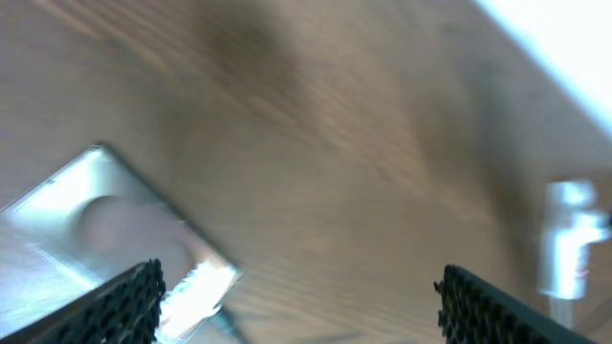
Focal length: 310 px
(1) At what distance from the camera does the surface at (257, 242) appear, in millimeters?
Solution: Close to 302 mm.
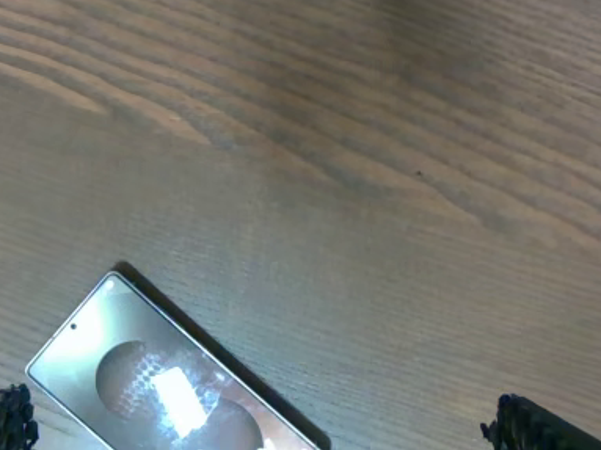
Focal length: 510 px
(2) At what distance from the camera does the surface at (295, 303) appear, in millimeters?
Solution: Close to 287 mm.
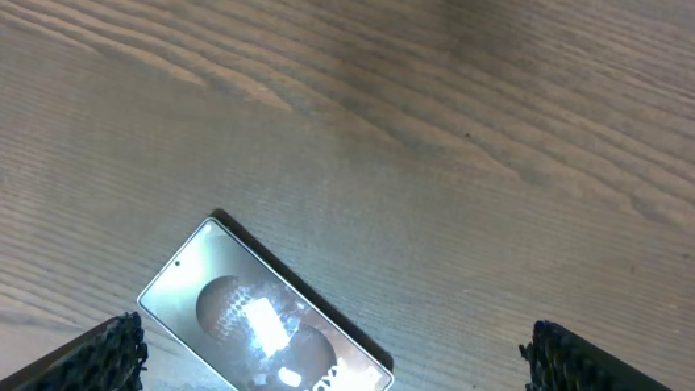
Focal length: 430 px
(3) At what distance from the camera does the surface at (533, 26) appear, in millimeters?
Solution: Close to 289 mm.
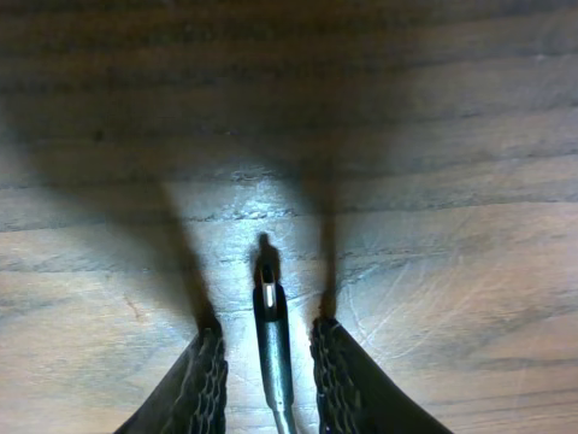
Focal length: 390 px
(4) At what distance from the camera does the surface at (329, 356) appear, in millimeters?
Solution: Close to 77 mm.
